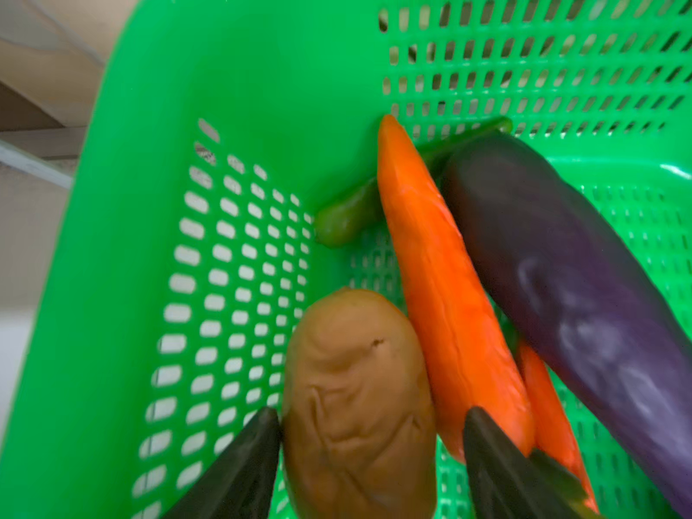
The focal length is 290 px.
Hauling the carrot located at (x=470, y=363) over to the potato, which side of the carrot is the trailing side, right or left? Format: JSON
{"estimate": "right"}
Cropping steadily from the right border, which object starts losing pixels first: the potato or the carrot? Format: JSON
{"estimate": "the carrot"}
From the wrist camera's view, which side of the purple aubergine faces toward the gripper: right or left? Format: JSON
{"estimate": "left"}
Which way, left or right, should a helper shove the purple aubergine, as seen by the camera, so the gap between it and the gripper grows? Format: JSON
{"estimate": "right"}
After rotating the image 180 degrees, would the carrot be shown higher than the purple aubergine? Format: JSON
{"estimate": "yes"}
